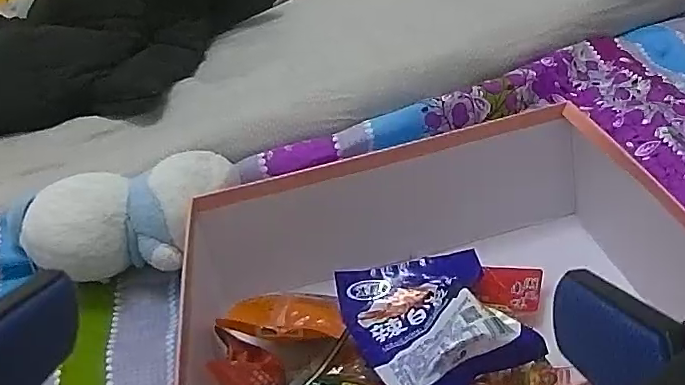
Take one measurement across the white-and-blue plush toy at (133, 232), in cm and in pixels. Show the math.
Real size ~ 9.0 cm
Edge pixels: (122, 176), (141, 266)
Apparent size = sqrt((141 - 122)**2 + (266 - 176)**2) = 92 px
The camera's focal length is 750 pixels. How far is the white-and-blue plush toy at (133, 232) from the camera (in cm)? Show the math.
Distance = focal length * real size / apparent size = 750 * 9.0 / 92 = 73.4 cm
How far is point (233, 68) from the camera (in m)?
1.04
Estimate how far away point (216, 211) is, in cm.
62.1
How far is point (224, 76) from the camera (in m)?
1.03
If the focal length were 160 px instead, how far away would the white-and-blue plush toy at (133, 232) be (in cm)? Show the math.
Distance = focal length * real size / apparent size = 160 * 9.0 / 92 = 15.7 cm
